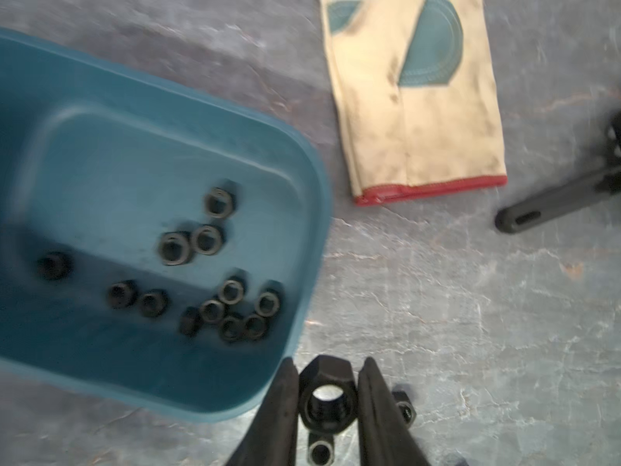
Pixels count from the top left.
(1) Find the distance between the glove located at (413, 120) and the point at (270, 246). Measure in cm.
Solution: 14 cm
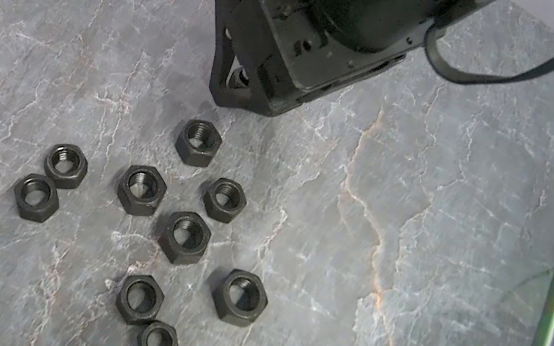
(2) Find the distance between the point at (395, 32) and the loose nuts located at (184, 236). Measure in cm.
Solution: 13 cm
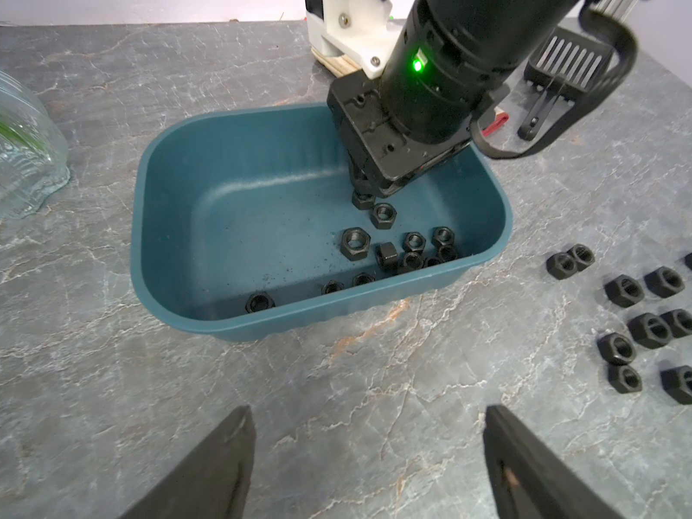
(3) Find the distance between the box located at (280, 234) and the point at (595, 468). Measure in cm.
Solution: 28 cm
